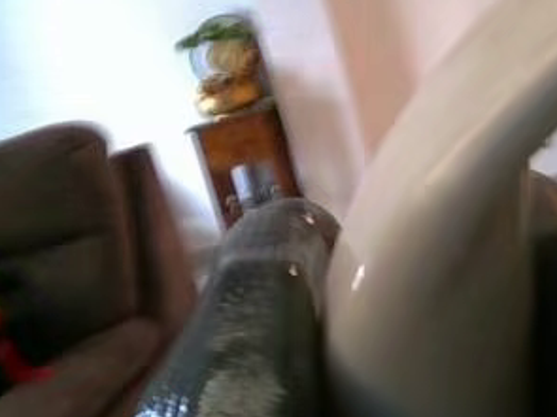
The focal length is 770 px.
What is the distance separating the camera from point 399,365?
0.209 ft

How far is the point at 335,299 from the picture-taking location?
0.066m

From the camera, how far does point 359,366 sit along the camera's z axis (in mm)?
65

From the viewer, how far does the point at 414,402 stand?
0.065 meters

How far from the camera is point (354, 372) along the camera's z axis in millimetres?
65

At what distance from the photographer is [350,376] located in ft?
0.214
